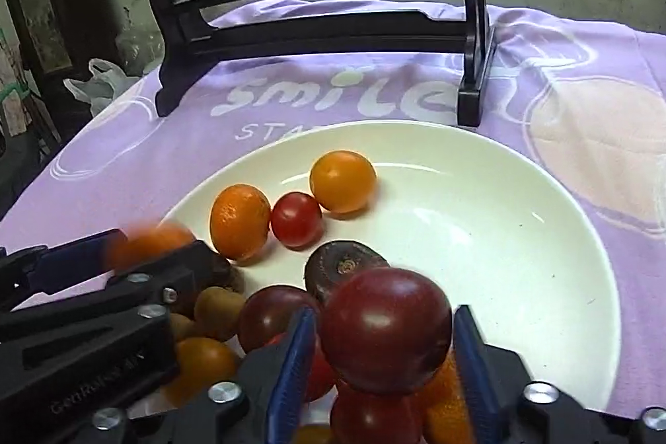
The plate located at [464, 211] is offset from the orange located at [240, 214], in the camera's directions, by 0.12 m to the right, 0.00 m up and 0.02 m forward.
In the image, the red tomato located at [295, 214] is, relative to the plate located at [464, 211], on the left.
